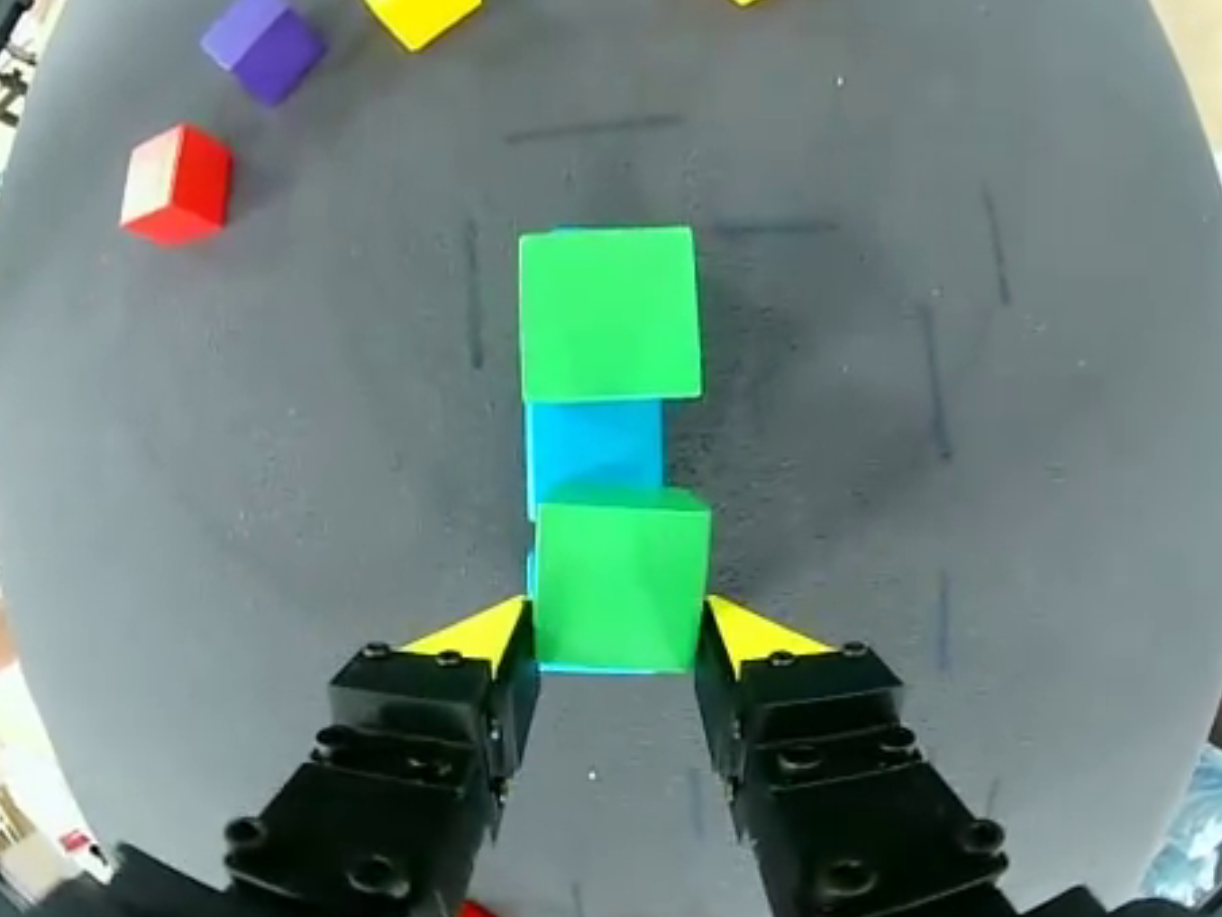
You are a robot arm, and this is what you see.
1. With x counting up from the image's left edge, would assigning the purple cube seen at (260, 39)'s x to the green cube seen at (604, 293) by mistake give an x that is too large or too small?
too small
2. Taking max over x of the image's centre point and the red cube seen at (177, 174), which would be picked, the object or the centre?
the centre
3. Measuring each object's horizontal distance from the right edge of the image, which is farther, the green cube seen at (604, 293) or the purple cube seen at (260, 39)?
the purple cube
